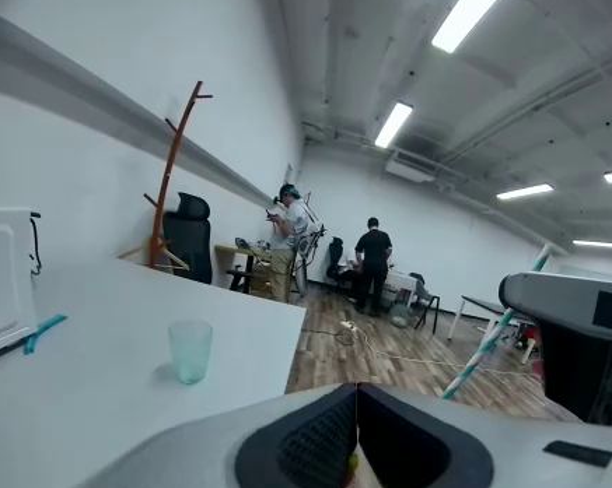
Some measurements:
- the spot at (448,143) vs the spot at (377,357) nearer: The spot at (377,357)
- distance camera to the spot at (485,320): 3.8 meters
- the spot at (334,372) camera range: 1.5 meters
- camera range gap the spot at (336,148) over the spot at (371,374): 3.0 meters
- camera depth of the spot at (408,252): 4.4 meters
